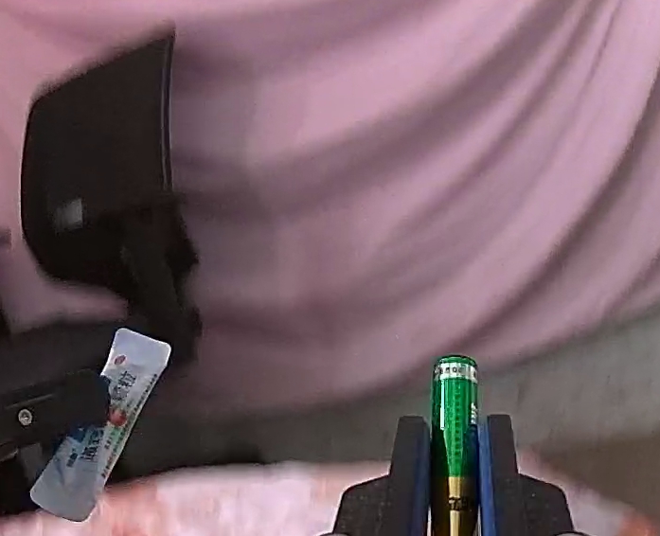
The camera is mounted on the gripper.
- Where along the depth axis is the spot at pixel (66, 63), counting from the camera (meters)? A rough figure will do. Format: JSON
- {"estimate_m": 1.10}
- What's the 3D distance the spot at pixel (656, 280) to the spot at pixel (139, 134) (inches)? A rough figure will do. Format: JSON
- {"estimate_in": 38}
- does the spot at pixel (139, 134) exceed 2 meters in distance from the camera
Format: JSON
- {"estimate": false}
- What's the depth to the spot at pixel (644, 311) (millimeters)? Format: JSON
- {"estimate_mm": 1028}
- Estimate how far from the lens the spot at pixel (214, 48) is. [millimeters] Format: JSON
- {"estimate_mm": 1029}
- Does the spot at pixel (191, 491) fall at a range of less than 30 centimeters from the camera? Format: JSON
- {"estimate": false}
